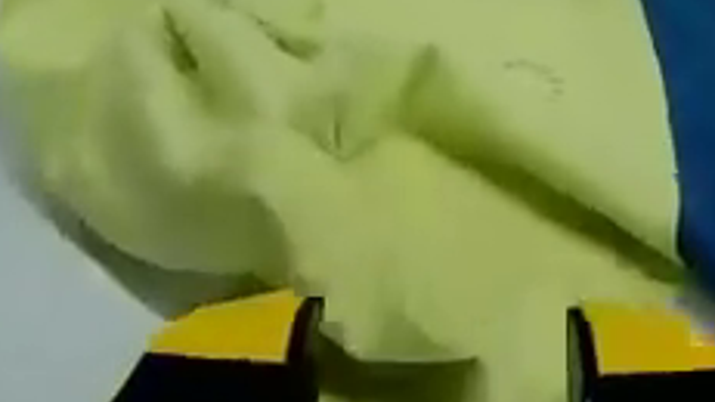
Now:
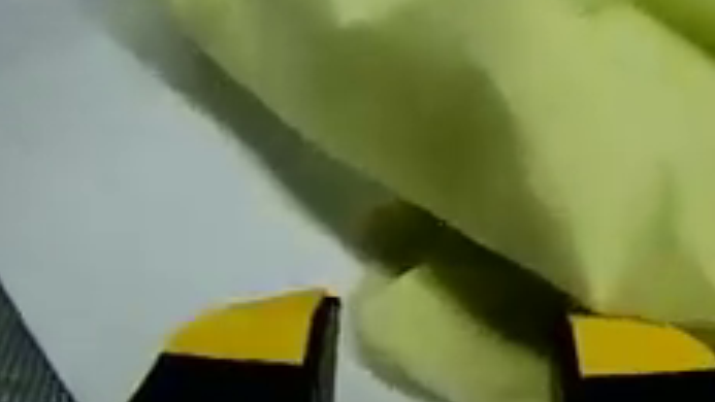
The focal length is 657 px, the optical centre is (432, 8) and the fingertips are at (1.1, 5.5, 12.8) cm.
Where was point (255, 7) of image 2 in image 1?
[103, 159]
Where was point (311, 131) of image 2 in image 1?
[148, 259]
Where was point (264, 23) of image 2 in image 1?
[111, 171]
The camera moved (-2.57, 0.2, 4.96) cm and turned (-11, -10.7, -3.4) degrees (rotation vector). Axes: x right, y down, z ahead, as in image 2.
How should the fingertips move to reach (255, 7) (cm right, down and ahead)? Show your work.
In image 1: (103, 159)
Lens distortion: too large to triangulate
Depth by eye ≈ 16.9 cm
Right of the camera = (x − centre x) × depth / focal length = (255 − 432) × 16.9 / 657 = -4.6 cm
Down from the camera = (y − centre y) × depth / focal length = (7 − 8) × 16.9 / 657 = 0.0 cm
Offset = (right, down, depth) − fingertips = (-4.6, 0.0, 16.9) − (1.1, 5.5, 12.8) = (-5.7, -5.5, 4.1) cm
Is that point where the fingertips would close? no
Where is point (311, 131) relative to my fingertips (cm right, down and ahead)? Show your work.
In image 1: (148, 259)
Lens distortion: too large to triangulate
Depth by eye ≈ 16.1 cm
Right of the camera ≈ -3.1 cm
Down from the camera ≈ 3.1 cm
Offset = (right, down, depth) − fingertips = (-3.1, 3.1, 16.1) − (1.1, 5.5, 12.8) = (-4.2, -2.4, 3.3) cm
Is that point where the fingertips would close? no
